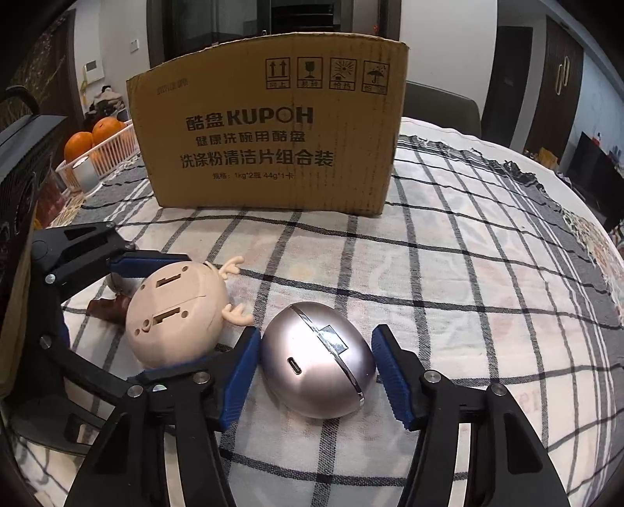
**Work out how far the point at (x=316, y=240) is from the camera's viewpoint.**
19.0 cm

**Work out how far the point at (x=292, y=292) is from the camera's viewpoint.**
15.8 cm

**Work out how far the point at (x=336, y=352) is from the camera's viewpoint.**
10.1 cm

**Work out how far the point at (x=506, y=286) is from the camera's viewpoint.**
16.0 cm

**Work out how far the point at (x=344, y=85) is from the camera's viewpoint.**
12.2 cm

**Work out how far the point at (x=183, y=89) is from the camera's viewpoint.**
12.3 cm

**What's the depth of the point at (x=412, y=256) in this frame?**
18.0 cm

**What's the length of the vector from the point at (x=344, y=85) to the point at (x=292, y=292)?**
14.3 cm

